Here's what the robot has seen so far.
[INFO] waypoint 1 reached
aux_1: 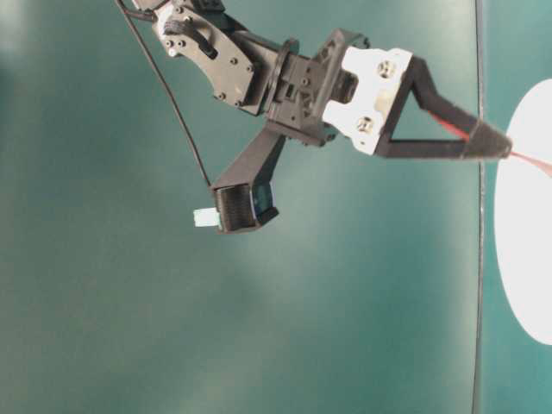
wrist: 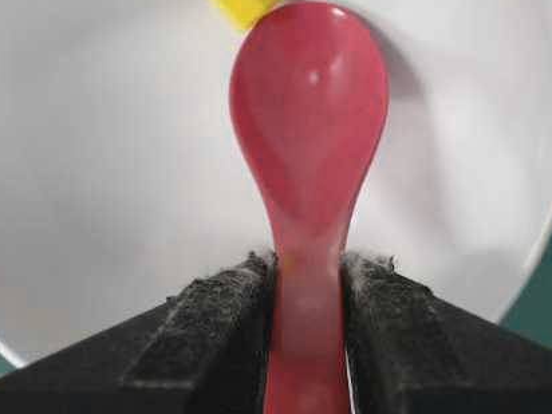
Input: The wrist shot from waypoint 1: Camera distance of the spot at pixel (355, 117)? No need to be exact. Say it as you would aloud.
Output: nineteen centimetres
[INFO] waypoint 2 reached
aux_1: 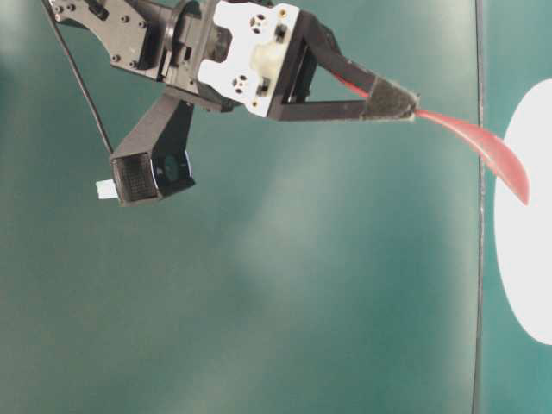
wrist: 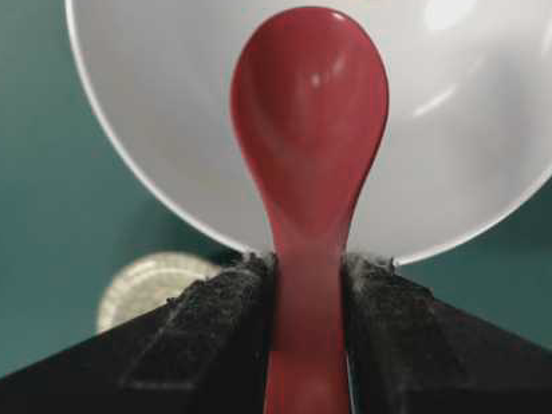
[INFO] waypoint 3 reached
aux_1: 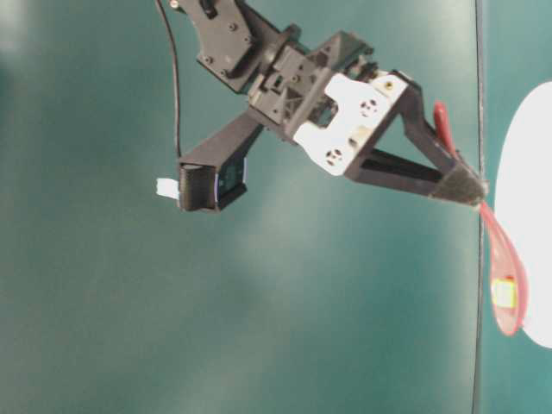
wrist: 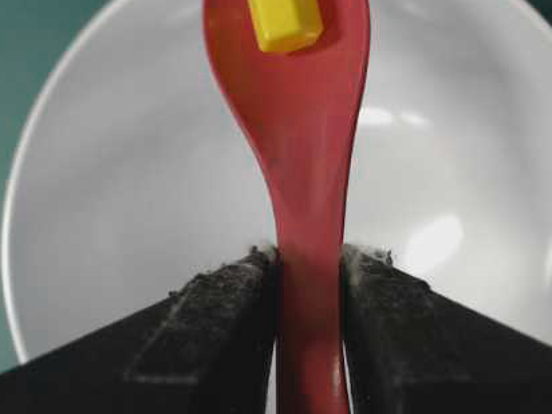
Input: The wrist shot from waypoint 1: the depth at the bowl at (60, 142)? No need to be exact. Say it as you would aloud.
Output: twenty-three centimetres
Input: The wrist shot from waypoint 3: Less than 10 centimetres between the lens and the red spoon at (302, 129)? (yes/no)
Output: no
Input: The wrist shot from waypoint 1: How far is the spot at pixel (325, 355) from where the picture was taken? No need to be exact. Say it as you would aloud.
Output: sixteen centimetres
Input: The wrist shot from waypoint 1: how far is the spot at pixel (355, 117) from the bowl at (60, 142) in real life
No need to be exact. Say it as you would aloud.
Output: eight centimetres
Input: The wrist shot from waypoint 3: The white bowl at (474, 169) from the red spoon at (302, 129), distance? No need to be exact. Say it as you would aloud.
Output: eight centimetres
